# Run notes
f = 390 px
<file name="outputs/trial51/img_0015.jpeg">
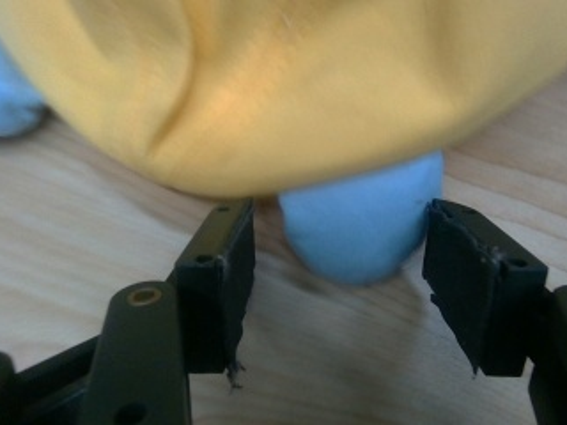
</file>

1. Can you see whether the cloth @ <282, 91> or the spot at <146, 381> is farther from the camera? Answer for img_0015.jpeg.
the cloth @ <282, 91>
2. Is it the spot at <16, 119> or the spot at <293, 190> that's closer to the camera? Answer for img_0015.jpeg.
the spot at <293, 190>
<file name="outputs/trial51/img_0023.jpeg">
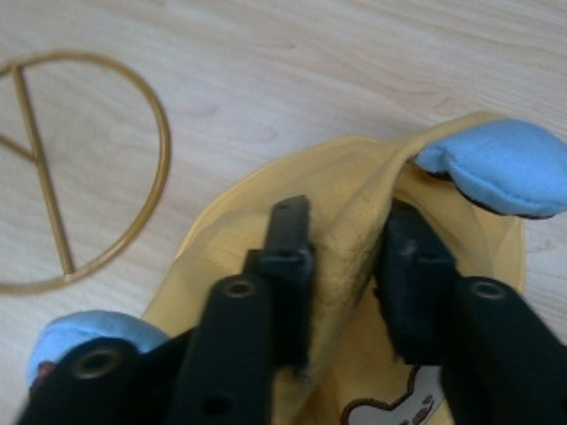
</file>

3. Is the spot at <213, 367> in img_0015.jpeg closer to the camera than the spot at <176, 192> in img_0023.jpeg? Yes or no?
yes
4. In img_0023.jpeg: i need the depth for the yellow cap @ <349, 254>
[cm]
roughly 8.9 cm
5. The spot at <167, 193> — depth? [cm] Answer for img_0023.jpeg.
roughly 23.4 cm
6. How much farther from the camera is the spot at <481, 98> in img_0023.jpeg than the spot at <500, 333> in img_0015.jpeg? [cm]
16.3 cm
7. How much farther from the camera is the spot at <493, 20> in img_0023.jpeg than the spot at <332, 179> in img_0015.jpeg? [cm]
14.3 cm
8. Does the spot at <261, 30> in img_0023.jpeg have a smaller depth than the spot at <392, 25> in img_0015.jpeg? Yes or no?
no
